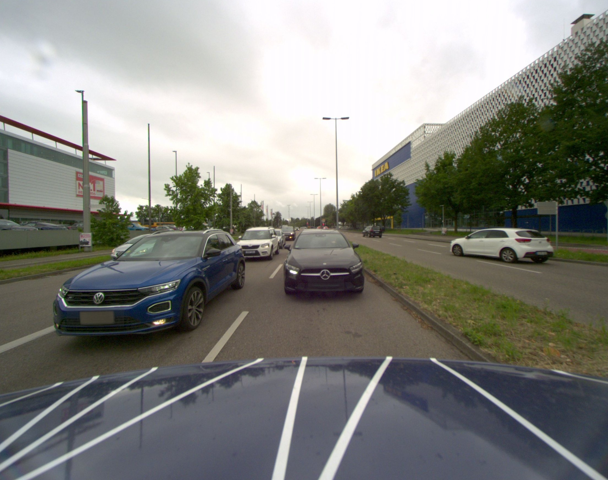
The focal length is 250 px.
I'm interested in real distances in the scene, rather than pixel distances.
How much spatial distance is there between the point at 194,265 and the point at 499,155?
38.3 metres

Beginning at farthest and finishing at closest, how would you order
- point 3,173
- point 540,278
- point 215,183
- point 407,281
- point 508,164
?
1. point 3,173
2. point 215,183
3. point 508,164
4. point 540,278
5. point 407,281

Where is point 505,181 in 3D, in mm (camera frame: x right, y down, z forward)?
(24296, -7071, 29987)

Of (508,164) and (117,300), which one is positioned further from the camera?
(508,164)

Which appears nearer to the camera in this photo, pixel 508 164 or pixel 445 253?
pixel 445 253

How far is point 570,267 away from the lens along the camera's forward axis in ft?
30.5

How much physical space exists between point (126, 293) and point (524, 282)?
9433 mm

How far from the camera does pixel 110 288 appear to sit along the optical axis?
134 inches

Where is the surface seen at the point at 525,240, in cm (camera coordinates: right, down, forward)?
(856, -1, 964)

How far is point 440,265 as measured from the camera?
33.6ft

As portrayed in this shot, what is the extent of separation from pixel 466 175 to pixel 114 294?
3685cm

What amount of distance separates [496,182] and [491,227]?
10861 mm

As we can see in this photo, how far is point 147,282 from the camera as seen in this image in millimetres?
3549

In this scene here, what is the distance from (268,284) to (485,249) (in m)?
9.92

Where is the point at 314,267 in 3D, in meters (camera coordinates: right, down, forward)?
(0.20, 0.57, 5.22)

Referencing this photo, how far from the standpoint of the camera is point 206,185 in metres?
34.1

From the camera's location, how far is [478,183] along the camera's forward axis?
29760 millimetres

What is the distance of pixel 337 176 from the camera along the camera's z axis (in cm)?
2438

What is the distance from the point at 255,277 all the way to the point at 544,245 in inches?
410

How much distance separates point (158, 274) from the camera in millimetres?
3799

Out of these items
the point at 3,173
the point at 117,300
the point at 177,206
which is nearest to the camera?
the point at 117,300

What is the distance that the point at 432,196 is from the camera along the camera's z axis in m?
41.9

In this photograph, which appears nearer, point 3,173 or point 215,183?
point 215,183
